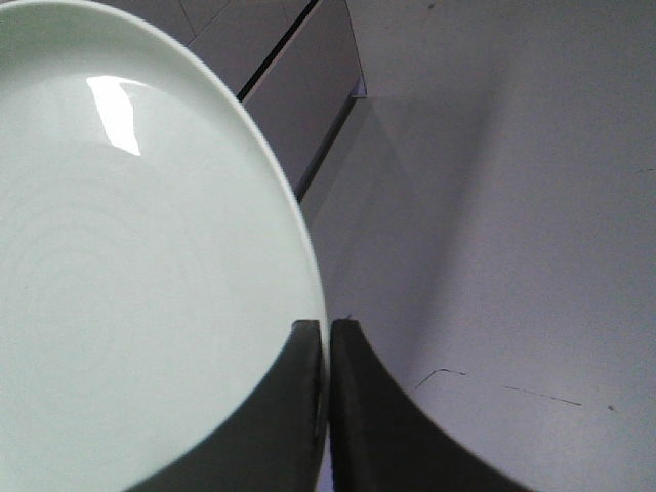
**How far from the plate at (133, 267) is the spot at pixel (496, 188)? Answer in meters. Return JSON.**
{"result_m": 1.38}

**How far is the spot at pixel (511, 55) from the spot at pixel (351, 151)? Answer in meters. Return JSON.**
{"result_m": 0.71}

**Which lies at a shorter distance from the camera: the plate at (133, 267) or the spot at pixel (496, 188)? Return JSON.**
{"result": "plate at (133, 267)"}

